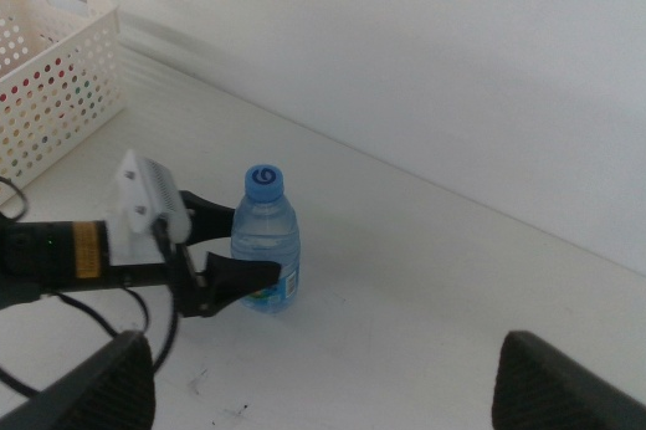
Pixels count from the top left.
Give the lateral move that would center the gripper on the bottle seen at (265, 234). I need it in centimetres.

Left by 3.2 centimetres

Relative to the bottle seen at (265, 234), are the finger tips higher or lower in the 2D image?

Lower

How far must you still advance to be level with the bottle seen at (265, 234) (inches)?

13.2 inches

